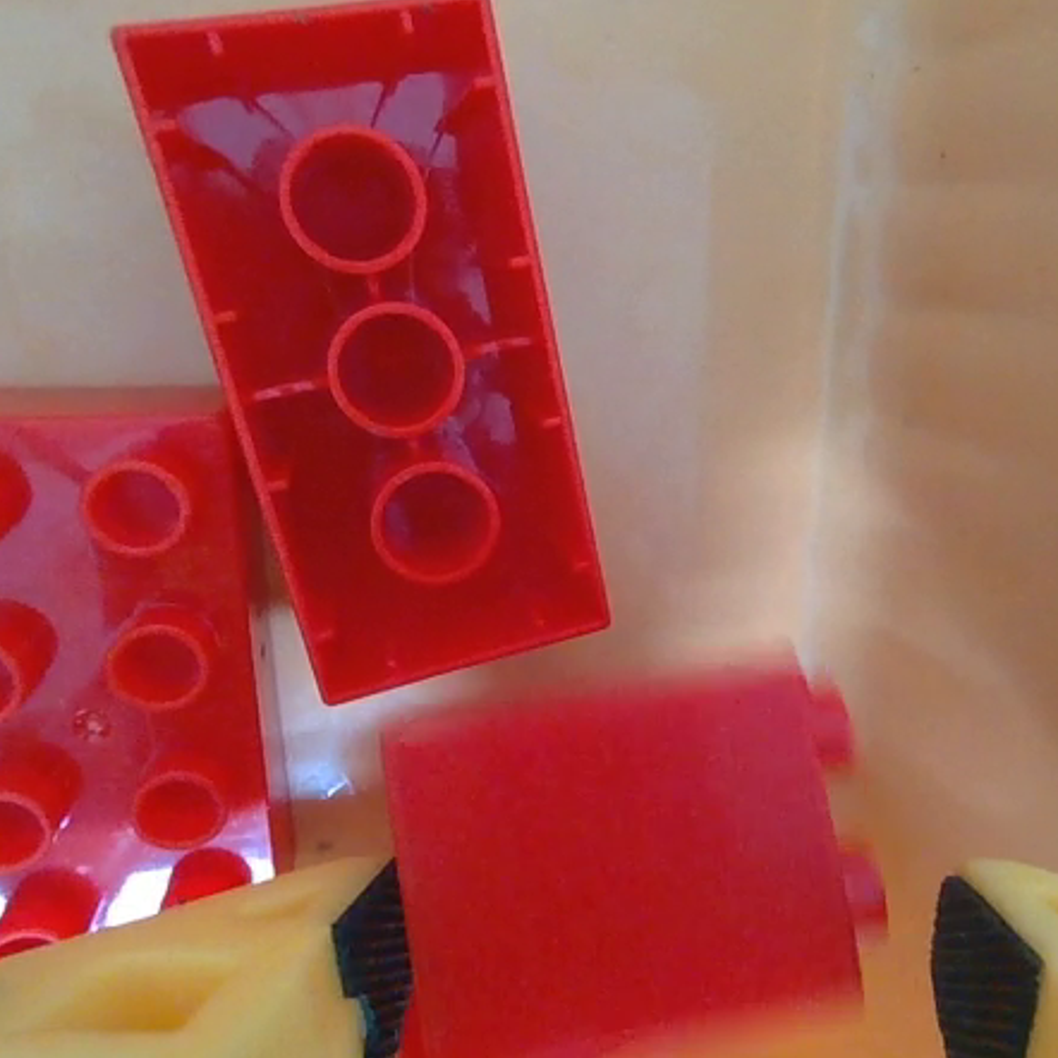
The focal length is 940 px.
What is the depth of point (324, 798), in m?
0.124
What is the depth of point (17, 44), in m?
0.092
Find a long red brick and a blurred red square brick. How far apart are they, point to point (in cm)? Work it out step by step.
Long red brick: at (365, 336), depth: about 8.9 cm
Blurred red square brick: at (613, 896), depth: about 8.9 cm
Offset in the image plane: about 5.8 cm
Depth offset = 8.9 - 8.9 = 0.0 cm
Distance = sqrt(offset in the image plane^2 + depth offset^2) = sqrt(5.8^2 + 0.0^2) = 5.8 cm
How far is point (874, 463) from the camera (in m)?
0.127
